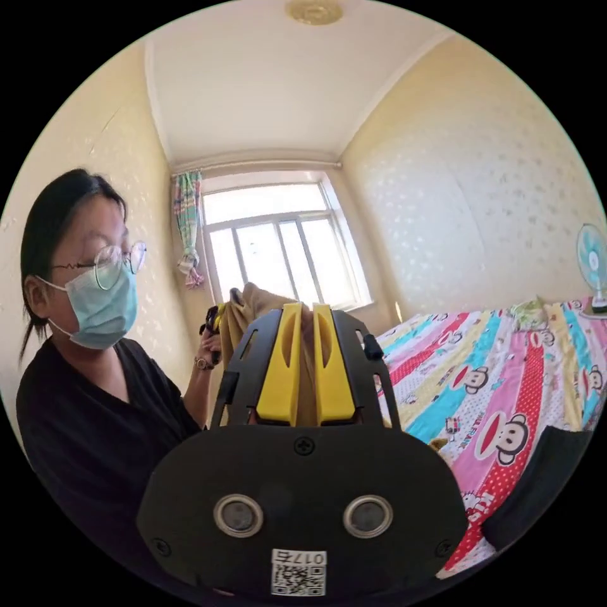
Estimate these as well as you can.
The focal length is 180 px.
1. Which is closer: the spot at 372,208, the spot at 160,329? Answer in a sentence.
Between the spot at 372,208 and the spot at 160,329, the one more in the foreground is the spot at 160,329.
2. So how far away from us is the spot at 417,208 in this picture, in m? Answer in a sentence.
Seen from the camera, the spot at 417,208 lies at a depth of 1.35 meters.
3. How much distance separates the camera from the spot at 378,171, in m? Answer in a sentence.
The camera sees the spot at 378,171 at a depth of 1.58 meters.
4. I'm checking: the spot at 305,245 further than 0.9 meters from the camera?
yes
